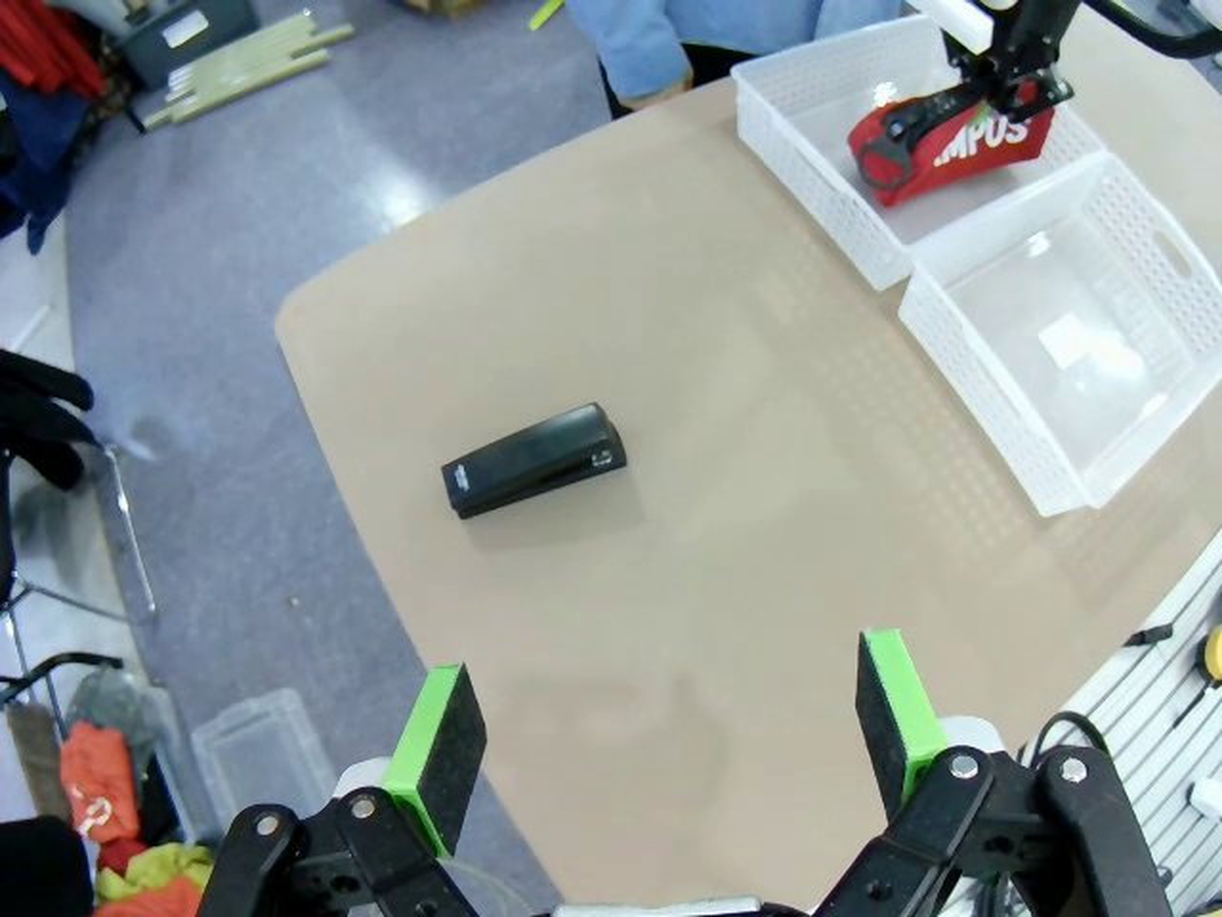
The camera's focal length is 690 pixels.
The straight-line distance between the pouch at (955, 144) and the stapler at (537, 461) is 41.7 centimetres.
